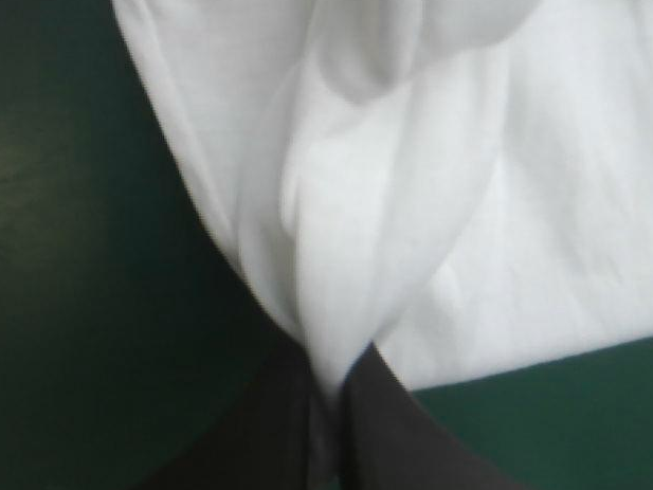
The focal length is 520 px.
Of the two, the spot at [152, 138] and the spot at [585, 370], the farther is the spot at [585, 370].
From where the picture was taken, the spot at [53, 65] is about 4.5 inches away.
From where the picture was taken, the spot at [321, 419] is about 4.0 inches away.
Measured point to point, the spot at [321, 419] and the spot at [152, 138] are 2.9 inches apart.
